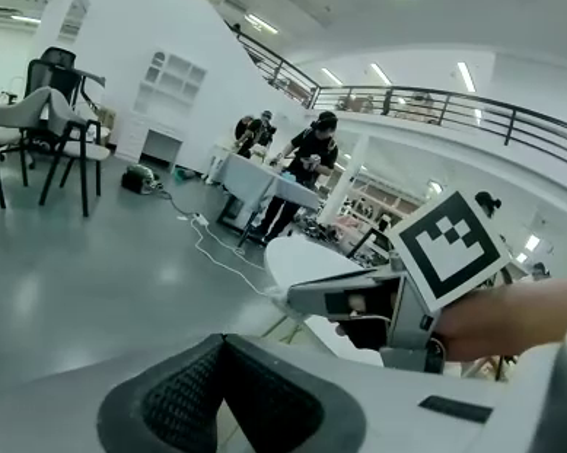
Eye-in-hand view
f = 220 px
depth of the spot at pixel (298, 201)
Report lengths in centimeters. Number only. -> 208.7
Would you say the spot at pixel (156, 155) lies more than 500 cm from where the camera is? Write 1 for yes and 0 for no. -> 0
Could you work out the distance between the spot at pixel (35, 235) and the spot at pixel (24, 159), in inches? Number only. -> 32.0
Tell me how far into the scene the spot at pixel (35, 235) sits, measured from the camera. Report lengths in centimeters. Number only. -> 74.7
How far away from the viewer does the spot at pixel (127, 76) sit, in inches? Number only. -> 103.3
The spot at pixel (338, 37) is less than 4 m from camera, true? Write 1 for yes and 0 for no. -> 0
